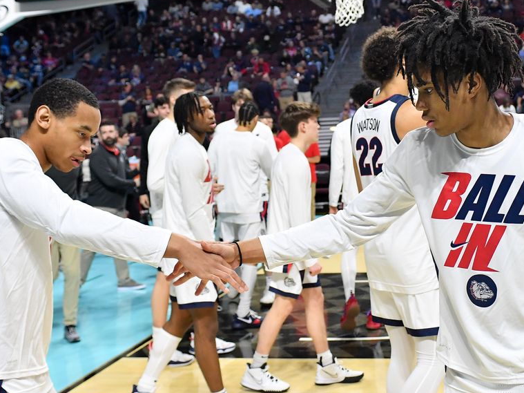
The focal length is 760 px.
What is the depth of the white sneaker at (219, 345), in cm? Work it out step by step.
Edge pixels: (190, 342), (235, 347)
Real size across the line of sight ≈ 35.3 cm
Apparent size = √((235 - 190)² + (347 - 342)²) = 45 px
Depth = focal length × real size / apparent size = 760 × 35.3 / 45 = 596.2 cm
